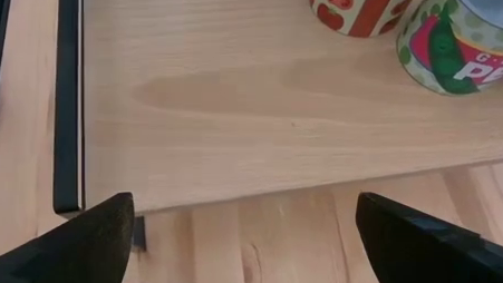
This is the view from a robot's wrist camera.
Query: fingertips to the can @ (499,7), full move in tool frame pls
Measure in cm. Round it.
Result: 13 cm right, 6 cm up, 9 cm forward
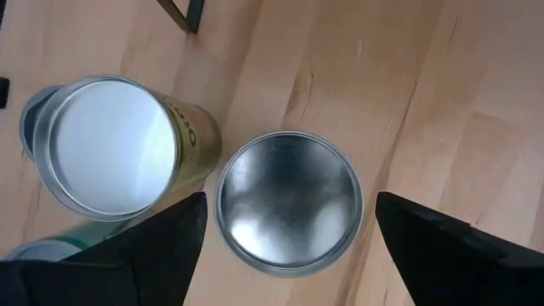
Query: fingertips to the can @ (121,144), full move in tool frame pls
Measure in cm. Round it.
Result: 8 cm left, 2 cm up, 3 cm forward
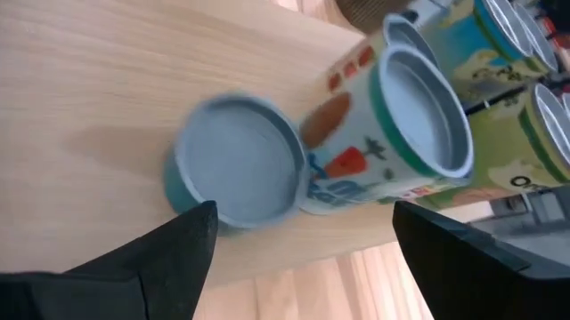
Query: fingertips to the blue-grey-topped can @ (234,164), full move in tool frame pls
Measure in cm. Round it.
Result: 3 cm left, 1 cm up, 3 cm forward
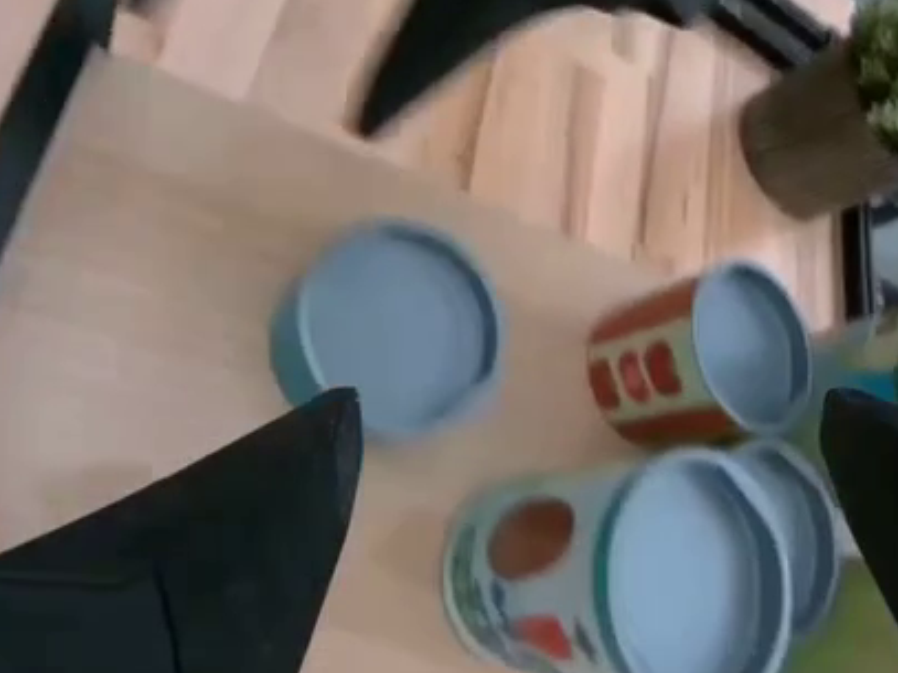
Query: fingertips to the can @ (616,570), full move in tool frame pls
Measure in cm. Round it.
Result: 1 cm right, 7 cm down, 4 cm forward
